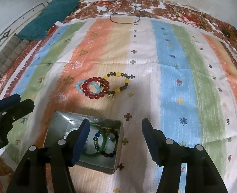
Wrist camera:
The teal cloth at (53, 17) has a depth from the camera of 52.9 cm.
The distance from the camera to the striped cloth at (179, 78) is 27.8 cm.
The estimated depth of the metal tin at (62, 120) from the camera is 20.9 cm.
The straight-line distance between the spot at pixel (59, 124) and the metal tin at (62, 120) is 1.0 cm.
